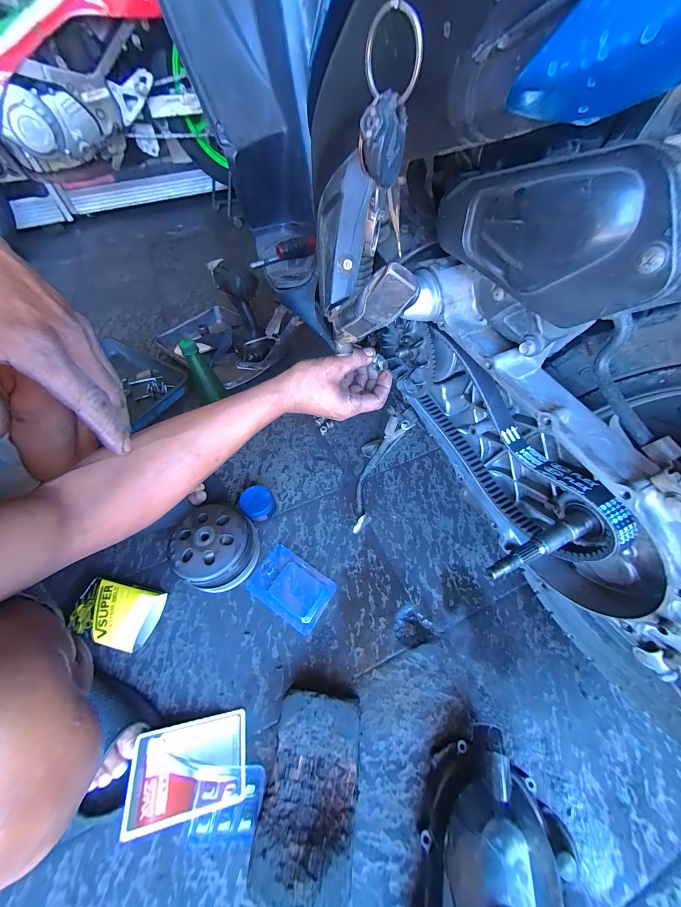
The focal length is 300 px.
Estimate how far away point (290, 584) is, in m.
0.510
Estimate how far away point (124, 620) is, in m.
0.468
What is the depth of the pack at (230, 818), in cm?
37.2
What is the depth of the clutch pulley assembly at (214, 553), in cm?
51.7
